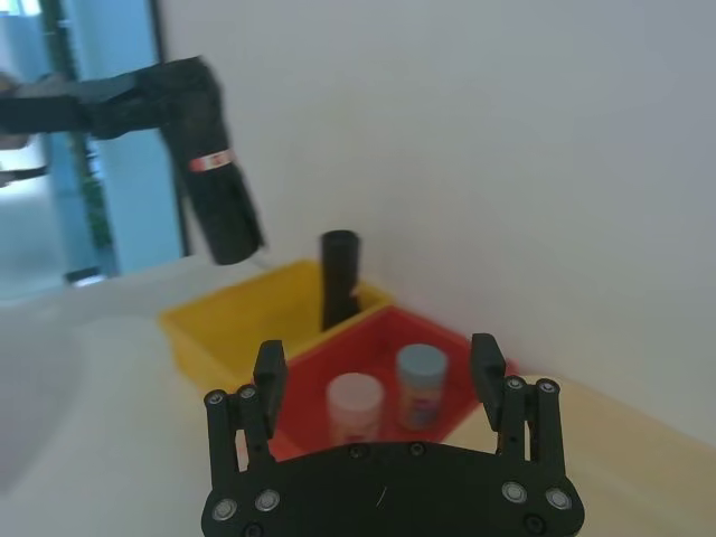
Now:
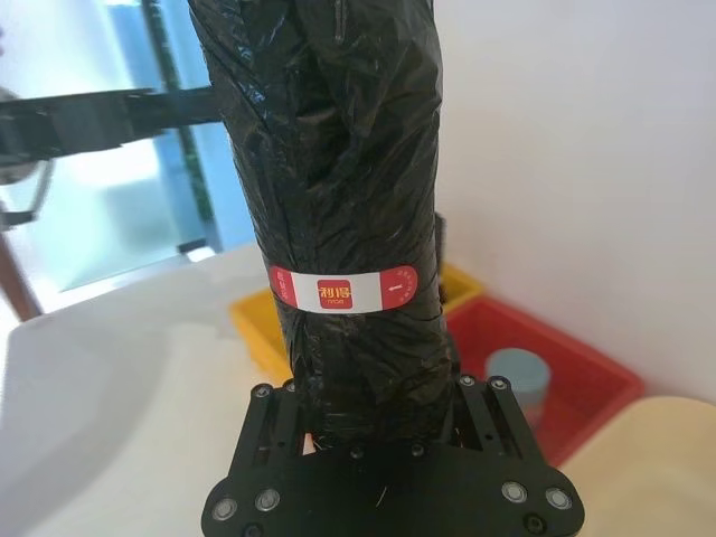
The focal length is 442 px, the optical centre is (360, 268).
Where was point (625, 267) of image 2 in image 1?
[500, 275]
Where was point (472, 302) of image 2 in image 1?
[383, 311]
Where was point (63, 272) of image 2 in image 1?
out of view
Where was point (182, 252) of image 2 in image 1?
[70, 281]
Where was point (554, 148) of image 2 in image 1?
[447, 182]
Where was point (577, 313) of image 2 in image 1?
[467, 315]
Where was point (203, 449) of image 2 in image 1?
[132, 451]
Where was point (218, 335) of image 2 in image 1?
[141, 347]
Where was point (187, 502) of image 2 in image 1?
[119, 500]
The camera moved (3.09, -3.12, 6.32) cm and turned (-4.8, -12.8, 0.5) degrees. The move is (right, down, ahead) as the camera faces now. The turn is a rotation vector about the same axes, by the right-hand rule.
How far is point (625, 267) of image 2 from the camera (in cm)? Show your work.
In image 1: (500, 275)
Lens distortion: small
With the camera's turn undone = (500, 275) rotated by (4.8, 12.8, -0.5) degrees = (620, 235)
Disparity in y = 235 − 267 = -32 px
Pixels from centre = 235 − 268 = -33 px
Depth = (focal length × move down − pixels from centre × move ahead) ÷ disparity = (442 × (-3.12) − (-33) × 6.32) ÷ (-32) = (-1379.04 − (-208.56)) ÷ (-32) = -1170.48 ÷ (-32) = 36.6 cm
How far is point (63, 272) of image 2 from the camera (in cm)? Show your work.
In image 1: out of view, so can't triangulate
Estimated depth ≈ 216.3 cm
